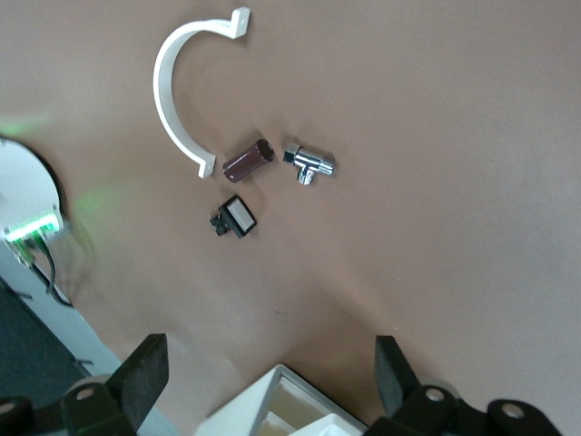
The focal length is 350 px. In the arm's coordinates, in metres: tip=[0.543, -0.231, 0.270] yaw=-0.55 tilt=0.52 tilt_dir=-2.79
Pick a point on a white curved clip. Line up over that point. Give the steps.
White curved clip: pixel (232, 29)
Where the gripper would land: (365, 166)
Error right in the image ≈ -0.140 m
Error up in the image ≈ 0.139 m
Image right, in the arm's axes = (cos(yaw), sin(yaw)) = (cos(-0.55), sin(-0.55)) = (0.853, -0.523)
Image up, in the arm's axes = (-sin(yaw), cos(yaw)) = (0.523, 0.853)
Move = error right × image right + error up × image up = -0.140 × (0.853, -0.523) + 0.139 × (0.523, 0.853) = (-0.047, 0.192) m
Goal = tip + move = (0.543, -0.231) + (-0.047, 0.192) = (0.496, -0.039) m
Length of the move = √((-0.047)² + 0.192²) = 0.198 m
Lined up before moving (within 0.02 m)? 0.198 ≥ 0.02, so no
